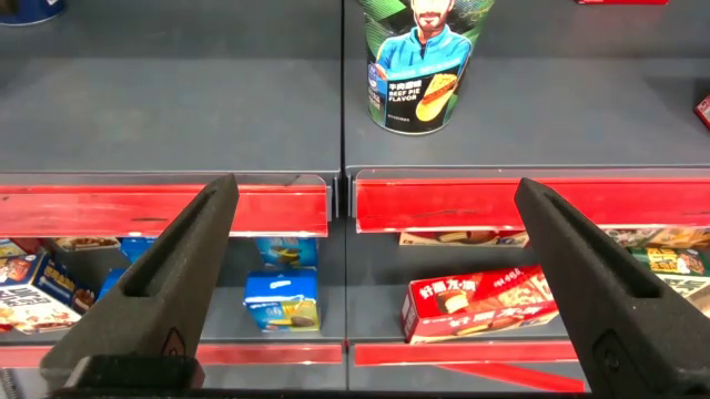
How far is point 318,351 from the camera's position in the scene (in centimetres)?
56.1

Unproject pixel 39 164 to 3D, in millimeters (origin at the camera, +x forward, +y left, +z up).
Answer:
(259, 222, 23)

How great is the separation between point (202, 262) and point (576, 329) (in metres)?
0.096

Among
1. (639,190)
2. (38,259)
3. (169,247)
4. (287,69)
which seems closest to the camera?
(169,247)

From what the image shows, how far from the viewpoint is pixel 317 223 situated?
26.1cm

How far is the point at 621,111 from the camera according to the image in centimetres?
29.2

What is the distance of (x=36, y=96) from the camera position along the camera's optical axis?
0.300 meters

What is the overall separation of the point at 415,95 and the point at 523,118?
0.333ft

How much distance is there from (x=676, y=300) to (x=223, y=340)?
1.901ft

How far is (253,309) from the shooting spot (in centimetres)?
49.4

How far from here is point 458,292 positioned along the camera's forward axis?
505 millimetres

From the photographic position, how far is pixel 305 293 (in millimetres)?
482

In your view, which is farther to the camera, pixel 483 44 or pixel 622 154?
pixel 483 44

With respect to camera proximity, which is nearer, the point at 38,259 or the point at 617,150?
the point at 617,150

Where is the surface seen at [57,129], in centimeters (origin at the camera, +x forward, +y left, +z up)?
(28.0, 22.6, 5.2)

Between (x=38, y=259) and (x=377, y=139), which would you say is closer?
(x=377, y=139)

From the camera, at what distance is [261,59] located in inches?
12.99

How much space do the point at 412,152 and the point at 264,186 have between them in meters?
0.108

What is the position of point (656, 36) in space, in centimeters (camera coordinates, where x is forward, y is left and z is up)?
(35.2, -29.7, 15.6)

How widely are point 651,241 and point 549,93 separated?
40.3cm

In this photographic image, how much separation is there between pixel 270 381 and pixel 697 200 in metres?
0.594

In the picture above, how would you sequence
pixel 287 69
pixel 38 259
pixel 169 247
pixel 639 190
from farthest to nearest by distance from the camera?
pixel 38 259
pixel 287 69
pixel 639 190
pixel 169 247

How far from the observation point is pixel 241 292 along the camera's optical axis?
1.947ft
